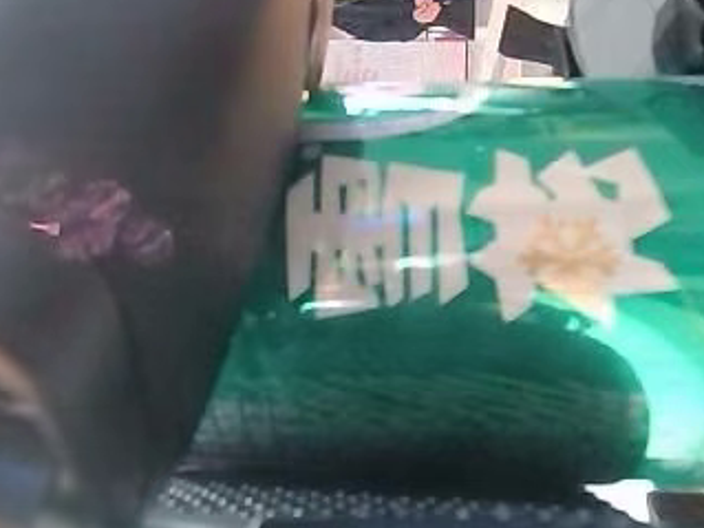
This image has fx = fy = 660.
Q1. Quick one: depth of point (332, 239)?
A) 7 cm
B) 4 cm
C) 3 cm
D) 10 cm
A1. A

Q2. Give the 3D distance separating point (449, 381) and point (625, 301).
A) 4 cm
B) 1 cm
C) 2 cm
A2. C

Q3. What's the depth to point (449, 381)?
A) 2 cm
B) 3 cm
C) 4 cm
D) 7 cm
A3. D

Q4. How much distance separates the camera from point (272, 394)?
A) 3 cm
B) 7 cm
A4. B

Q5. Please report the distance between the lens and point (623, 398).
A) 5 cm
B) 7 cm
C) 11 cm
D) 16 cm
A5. B

